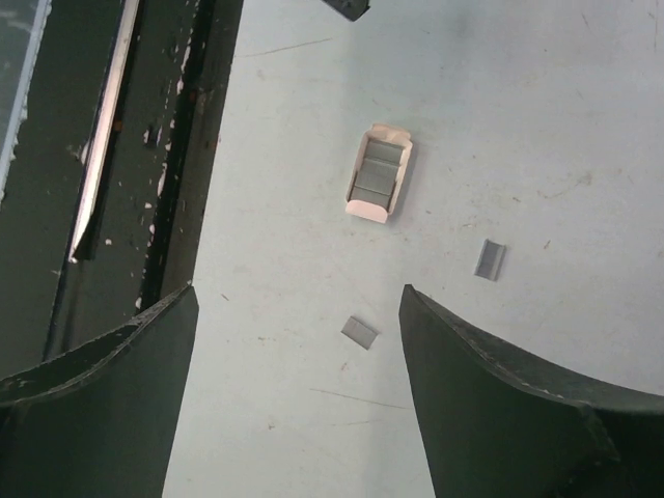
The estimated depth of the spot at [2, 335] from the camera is 0.300 m.
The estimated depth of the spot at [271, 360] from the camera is 0.306 m.
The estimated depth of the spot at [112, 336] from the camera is 0.098 m.
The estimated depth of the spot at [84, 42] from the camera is 0.333 m.
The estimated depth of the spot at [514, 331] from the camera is 0.312 m.
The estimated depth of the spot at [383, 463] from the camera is 0.298 m.
